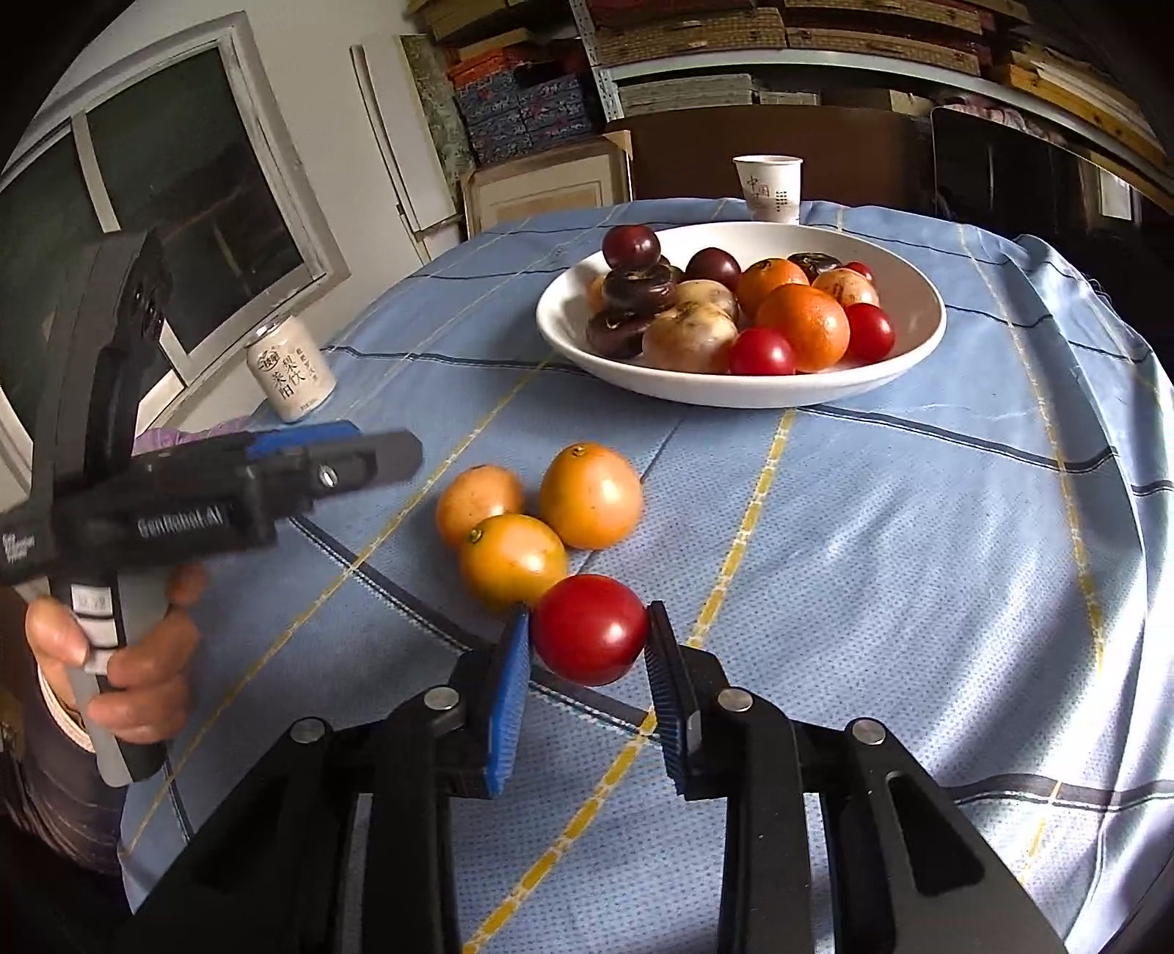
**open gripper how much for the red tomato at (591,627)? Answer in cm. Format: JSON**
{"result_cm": 2.9}

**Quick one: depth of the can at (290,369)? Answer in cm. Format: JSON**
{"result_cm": 31.4}

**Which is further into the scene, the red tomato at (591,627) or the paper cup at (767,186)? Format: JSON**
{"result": "paper cup"}

